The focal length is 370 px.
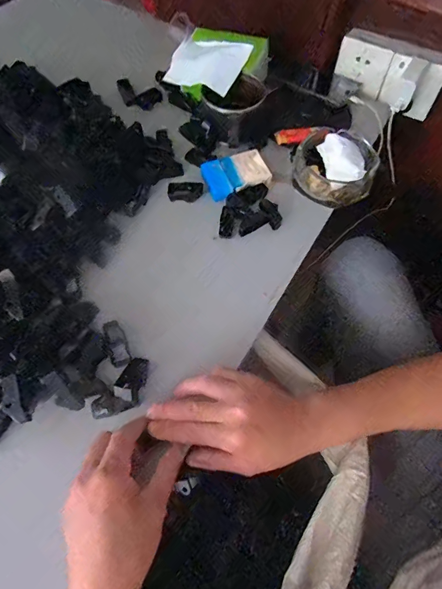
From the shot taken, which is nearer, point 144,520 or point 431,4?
point 144,520

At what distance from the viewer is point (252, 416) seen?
35.0 cm

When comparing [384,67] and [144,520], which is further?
[384,67]

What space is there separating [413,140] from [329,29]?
0.802ft

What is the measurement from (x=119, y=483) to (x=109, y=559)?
0.166 feet

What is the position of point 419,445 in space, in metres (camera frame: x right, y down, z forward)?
(0.227, 0.173, 0.422)

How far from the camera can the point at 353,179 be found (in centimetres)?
50.5

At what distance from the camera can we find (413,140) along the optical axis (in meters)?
0.68

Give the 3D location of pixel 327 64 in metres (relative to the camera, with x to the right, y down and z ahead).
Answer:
(0.188, -0.405, 0.650)

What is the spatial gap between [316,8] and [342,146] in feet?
0.92

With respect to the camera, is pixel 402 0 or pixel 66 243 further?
pixel 402 0

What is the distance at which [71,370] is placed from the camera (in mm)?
396

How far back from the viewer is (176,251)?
19.42 inches

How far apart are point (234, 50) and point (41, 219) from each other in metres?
0.38

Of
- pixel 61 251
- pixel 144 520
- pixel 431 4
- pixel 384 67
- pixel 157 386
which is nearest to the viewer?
pixel 144 520

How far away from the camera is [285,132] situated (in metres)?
0.57

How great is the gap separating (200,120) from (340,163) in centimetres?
22.4

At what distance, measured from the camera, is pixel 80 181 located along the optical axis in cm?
47.5

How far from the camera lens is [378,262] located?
1.681 ft

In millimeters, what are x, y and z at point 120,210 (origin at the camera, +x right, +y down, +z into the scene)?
(-136, -114, 499)

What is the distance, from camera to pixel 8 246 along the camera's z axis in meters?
0.43

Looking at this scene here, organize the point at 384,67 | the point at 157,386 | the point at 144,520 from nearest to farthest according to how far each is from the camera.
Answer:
the point at 144,520, the point at 157,386, the point at 384,67

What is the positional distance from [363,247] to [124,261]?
12.88 inches
